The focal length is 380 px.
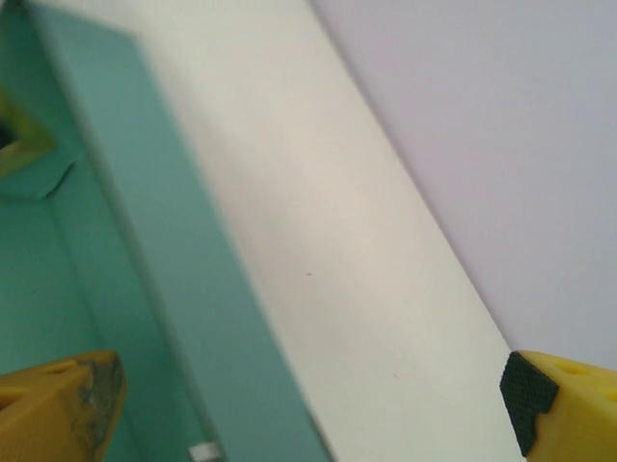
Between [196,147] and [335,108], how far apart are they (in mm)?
209

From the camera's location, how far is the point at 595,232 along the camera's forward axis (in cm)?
42.4

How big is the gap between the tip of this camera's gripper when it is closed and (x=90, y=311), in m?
0.130

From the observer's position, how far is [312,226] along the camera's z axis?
0.338m

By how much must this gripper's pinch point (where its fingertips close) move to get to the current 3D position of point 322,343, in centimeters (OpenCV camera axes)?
(0.9, 5.5, 20.9)

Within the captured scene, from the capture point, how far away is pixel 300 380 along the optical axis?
0.276 m

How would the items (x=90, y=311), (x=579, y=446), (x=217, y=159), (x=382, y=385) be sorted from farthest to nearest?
(x=382, y=385), (x=217, y=159), (x=90, y=311), (x=579, y=446)

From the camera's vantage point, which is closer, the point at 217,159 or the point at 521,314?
the point at 217,159

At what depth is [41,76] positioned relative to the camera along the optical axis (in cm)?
13.5

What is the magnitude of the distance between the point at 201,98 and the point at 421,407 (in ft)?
1.137

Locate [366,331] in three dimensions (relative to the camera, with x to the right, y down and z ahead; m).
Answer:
(0.052, 0.093, 0.346)

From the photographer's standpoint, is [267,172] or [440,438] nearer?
[267,172]

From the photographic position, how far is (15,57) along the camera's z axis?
0.126 meters

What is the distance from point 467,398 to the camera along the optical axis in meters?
0.431

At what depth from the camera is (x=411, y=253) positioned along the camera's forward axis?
44.7 cm

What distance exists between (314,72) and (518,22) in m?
0.209

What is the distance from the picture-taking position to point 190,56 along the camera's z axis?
29.9cm

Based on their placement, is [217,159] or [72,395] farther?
[217,159]

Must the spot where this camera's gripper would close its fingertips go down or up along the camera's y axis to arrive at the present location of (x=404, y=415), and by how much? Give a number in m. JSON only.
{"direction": "down", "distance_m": 0.135}

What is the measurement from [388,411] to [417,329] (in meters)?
0.102

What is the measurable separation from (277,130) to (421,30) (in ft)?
0.699

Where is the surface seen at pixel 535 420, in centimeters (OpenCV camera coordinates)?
(4.9, 4.2, 8.1)

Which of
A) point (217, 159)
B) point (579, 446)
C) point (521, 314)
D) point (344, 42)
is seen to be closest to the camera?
point (579, 446)

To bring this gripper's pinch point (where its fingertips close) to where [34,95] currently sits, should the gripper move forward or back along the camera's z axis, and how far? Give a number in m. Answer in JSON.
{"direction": "forward", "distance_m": 0.039}

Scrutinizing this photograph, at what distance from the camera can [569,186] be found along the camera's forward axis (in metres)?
0.414

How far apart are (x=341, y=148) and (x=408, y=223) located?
0.130 metres

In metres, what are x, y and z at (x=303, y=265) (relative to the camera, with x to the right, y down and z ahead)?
(-0.006, 0.029, 0.315)
